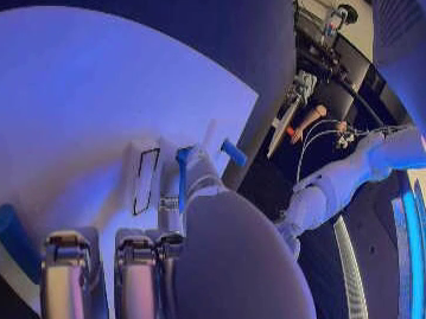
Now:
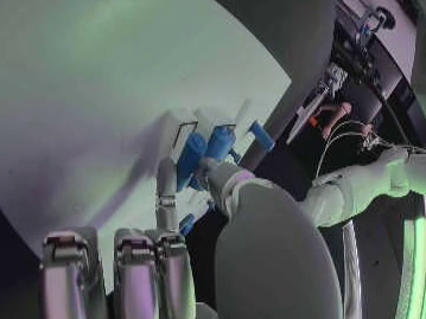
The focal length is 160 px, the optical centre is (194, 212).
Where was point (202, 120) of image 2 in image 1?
[164, 145]
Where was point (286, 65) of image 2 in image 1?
[249, 80]
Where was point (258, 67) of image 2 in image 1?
[218, 87]
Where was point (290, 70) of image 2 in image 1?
[254, 84]
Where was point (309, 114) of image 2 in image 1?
[285, 124]
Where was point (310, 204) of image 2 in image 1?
[292, 210]
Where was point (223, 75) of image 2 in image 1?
[183, 100]
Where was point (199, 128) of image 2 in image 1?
[162, 154]
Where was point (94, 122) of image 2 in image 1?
[65, 158]
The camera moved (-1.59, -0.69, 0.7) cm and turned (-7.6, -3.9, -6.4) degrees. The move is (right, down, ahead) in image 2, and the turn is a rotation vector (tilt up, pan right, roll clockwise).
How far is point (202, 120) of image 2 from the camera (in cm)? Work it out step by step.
Match in image 1: (164, 145)
Lens distortion: too large to triangulate
Depth ≈ 11.9 cm
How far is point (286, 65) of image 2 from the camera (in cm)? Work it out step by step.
Match in image 1: (249, 80)
Lens distortion: too large to triangulate
Depth ≈ 17.9 cm
